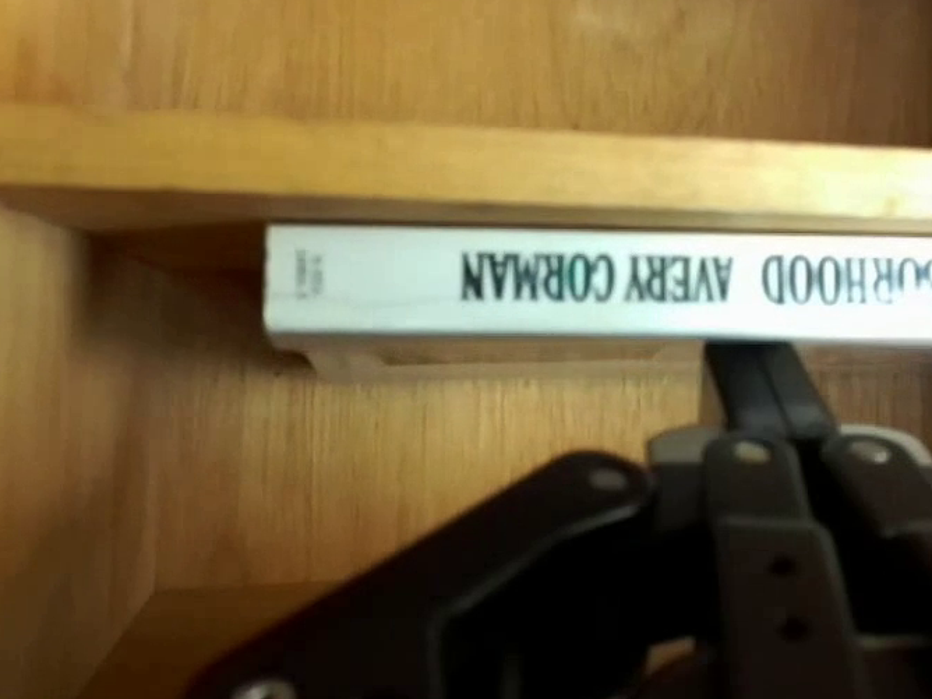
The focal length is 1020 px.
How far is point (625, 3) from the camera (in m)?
0.275
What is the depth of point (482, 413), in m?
0.263
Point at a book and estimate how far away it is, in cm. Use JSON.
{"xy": [621, 286], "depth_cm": 13.8}
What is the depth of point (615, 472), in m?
0.121
